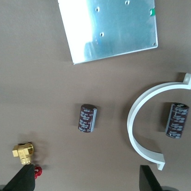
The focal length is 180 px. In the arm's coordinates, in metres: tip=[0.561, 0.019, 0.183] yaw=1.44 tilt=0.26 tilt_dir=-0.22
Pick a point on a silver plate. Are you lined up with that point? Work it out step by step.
Silver plate: at (108, 25)
Going straight down, the gripper lands at: (94, 111)
Error right in the image ≈ 0.024 m
Error up in the image ≈ 0.138 m
Image right, in the arm's axes = (cos(yaw), sin(yaw)) = (cos(1.44), sin(1.44)) = (0.130, 0.991)
Image up, in the arm's axes = (-sin(yaw), cos(yaw)) = (-0.991, 0.130)
Move = error right × image right + error up × image up = 0.024 × (0.130, 0.991) + 0.138 × (-0.991, 0.130) = (-0.134, 0.042) m
Target = tip + move = (0.561, 0.019) + (-0.134, 0.042) = (0.427, 0.061) m
Distance to move = √((-0.134)² + 0.042²) = 0.140 m
Lined up (within 0.02 m)? 0.140 ≥ 0.02, so no
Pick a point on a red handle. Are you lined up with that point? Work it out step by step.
Red handle: at (38, 170)
Going straight down, the gripper lands at: (94, 111)
Error right in the image ≈ -0.123 m
Error up in the image ≈ -0.140 m
Image right, in the arm's axes = (cos(yaw), sin(yaw)) = (cos(1.44), sin(1.44)) = (0.130, 0.991)
Image up, in the arm's axes = (-sin(yaw), cos(yaw)) = (-0.991, 0.130)
Move = error right × image right + error up × image up = -0.123 × (0.130, 0.991) + (-0.140) × (-0.991, 0.130) = (0.123, -0.140) m
Target = tip + move = (0.561, 0.019) + (0.123, -0.140) = (0.684, -0.121) m
Distance to move = √(0.123² + (-0.140)²) = 0.186 m
Lined up (within 0.02 m)? 0.186 ≥ 0.02, so no
